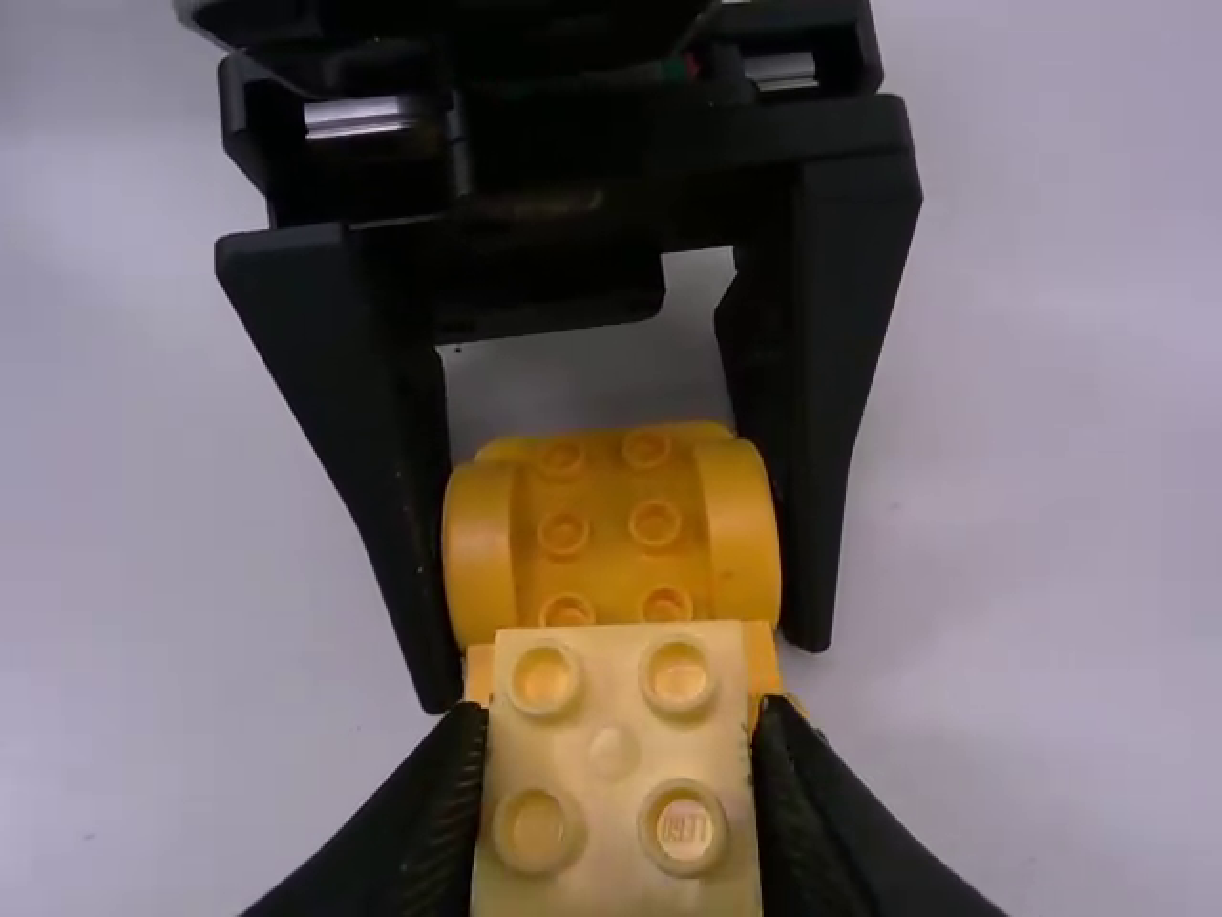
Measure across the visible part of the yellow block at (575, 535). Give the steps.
Actual size ≈ 5.3 cm
Endpoints: (444, 545), (774, 521)
Apparent size = √((774 − 444)² + (545 − 521)²) = 331 px
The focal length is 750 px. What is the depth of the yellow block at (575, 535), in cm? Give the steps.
Distance = focal length × actual size / apparent size = 750 × 5.3 / 331 = 12.0 cm
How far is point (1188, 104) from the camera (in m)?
0.220
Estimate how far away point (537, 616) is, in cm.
12.3
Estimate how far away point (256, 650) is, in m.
0.148
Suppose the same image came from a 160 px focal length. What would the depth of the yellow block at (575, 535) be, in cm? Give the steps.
Distance = focal length × actual size / apparent size = 160 × 5.3 / 331 = 2.6 cm
